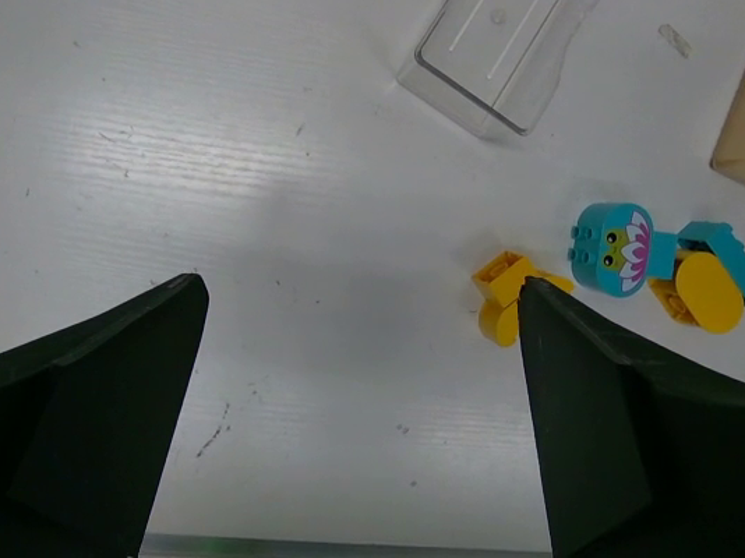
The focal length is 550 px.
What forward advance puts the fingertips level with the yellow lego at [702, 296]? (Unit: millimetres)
121 mm or so.
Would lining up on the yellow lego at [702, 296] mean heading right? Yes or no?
yes
